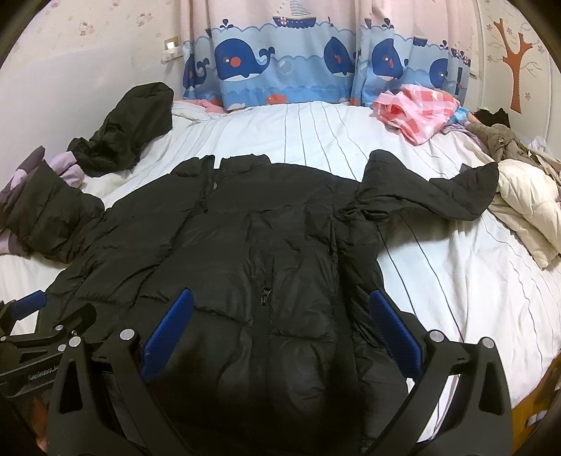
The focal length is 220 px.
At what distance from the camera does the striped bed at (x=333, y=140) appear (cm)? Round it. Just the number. 60
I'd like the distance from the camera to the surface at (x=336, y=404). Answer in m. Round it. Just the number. 0.13
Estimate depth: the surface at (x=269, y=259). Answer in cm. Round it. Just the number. 25
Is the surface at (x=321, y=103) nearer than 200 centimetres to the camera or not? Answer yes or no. Yes.
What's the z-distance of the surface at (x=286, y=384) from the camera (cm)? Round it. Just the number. 15
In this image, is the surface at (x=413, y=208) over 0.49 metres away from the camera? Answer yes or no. No.
